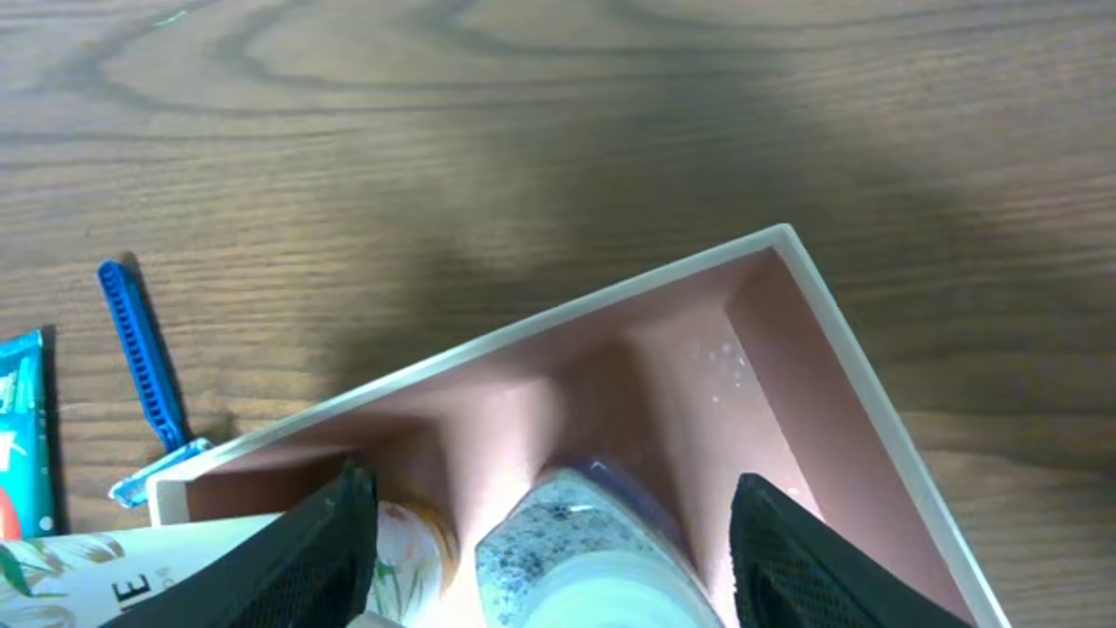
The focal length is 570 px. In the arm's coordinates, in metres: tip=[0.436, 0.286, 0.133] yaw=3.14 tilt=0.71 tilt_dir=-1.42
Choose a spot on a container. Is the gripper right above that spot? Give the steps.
Container: pixel (691, 375)
Spot straight below the gripper: (571, 506)
Offset right in the image ≈ 0.039 m
Offset up in the image ≈ 0.045 m
Image right, in the arm's axes = (cos(yaw), sin(yaw)) = (cos(3.14), sin(3.14)) = (-1.000, 0.002)
Image up, in the arm's axes = (-sin(yaw), cos(yaw)) = (-0.002, -1.000)
Move = offset right * image right + offset up * image up = 0.039 * (-1.000, 0.002) + 0.045 * (-0.002, -1.000) = (-0.039, -0.045) m
Goal = tip + move = (0.436, 0.286) + (-0.039, -0.045) = (0.397, 0.241) m
Length of the move = sqrt((-0.039)^2 + (-0.045)^2) = 0.060 m
Lined up (within 0.02 m)? 0.060 >= 0.02, so no
